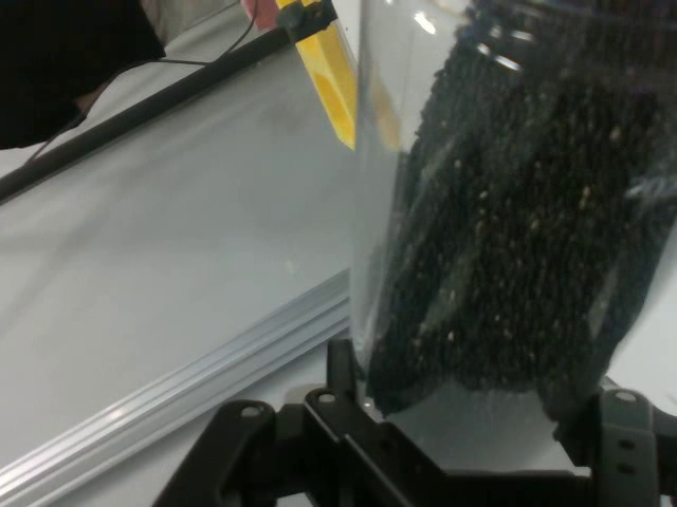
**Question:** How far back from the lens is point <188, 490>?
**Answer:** 98 millimetres

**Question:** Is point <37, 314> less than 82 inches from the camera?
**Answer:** yes

